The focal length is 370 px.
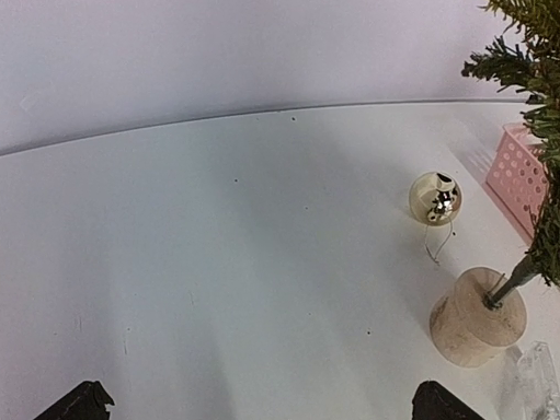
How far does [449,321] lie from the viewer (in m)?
0.268

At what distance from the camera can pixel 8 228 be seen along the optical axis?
31.3 centimetres

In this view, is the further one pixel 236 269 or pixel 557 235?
pixel 236 269

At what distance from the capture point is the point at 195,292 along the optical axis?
0.298 m

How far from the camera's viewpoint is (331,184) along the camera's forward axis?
40.3 cm

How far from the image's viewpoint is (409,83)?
0.562 metres

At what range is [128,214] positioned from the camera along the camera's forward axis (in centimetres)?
34.4

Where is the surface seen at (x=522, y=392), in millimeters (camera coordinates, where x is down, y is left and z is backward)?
(161, -218, -257)

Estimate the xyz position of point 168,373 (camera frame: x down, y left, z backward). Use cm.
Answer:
(12.1, 8.2, -24.9)

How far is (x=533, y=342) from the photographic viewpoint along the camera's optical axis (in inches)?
11.47

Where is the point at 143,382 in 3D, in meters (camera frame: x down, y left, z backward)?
(0.127, 0.099, -0.240)

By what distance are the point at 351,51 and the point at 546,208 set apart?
0.380 m

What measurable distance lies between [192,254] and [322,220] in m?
0.131

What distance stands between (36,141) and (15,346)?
0.285m

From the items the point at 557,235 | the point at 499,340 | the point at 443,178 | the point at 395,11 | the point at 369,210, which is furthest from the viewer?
the point at 395,11

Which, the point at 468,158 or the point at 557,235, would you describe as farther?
the point at 468,158

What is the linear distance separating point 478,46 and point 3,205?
0.739 metres

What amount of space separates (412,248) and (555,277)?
17.2 cm

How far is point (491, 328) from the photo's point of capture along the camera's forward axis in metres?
0.249

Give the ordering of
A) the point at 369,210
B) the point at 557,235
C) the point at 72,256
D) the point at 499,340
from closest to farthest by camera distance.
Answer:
the point at 557,235 → the point at 499,340 → the point at 72,256 → the point at 369,210

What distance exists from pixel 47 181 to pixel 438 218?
1.385 ft

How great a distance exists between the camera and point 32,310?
262 millimetres
